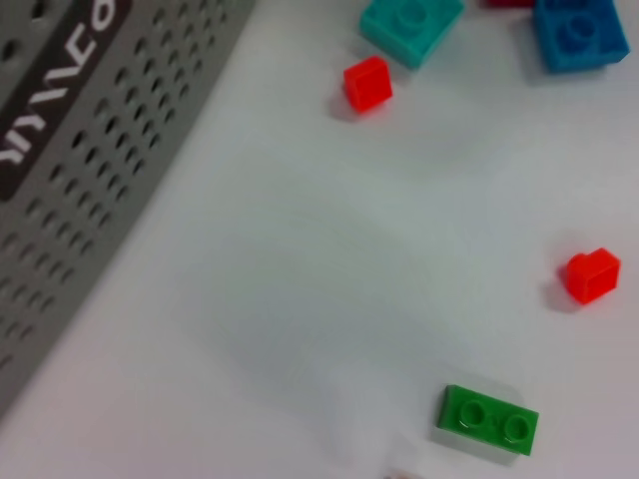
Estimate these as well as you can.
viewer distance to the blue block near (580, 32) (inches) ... 10
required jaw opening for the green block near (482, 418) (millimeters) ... 16
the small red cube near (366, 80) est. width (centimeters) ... 2
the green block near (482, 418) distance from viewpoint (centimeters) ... 21
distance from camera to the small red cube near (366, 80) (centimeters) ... 24
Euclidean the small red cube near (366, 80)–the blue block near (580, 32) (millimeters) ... 97
